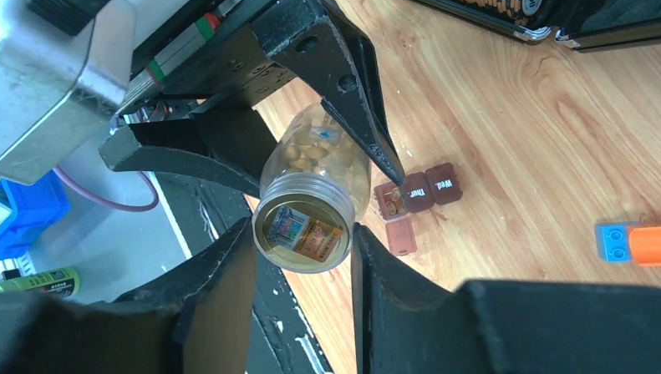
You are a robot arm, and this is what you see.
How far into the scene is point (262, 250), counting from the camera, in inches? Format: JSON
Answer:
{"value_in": 4.7}
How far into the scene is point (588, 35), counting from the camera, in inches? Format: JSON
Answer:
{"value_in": 10.9}
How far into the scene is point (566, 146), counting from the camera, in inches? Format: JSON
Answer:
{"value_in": 13.7}
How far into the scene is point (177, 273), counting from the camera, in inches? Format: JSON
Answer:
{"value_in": 3.5}
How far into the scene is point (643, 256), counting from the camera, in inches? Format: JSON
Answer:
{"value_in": 11.9}
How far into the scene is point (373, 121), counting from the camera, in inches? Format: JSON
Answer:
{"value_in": 6.3}
